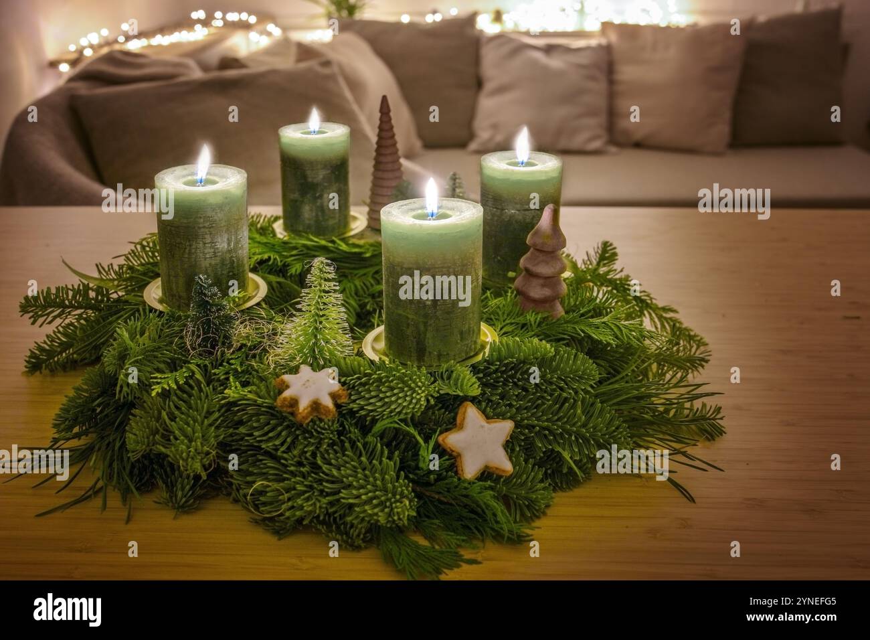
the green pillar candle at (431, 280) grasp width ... 64 mm.
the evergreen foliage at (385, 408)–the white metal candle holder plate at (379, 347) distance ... 77 mm.
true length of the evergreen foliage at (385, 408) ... 477 mm.
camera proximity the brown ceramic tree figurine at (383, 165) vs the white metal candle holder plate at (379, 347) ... The white metal candle holder plate.
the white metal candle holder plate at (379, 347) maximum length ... 96 mm.
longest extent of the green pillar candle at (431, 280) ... 122 mm.
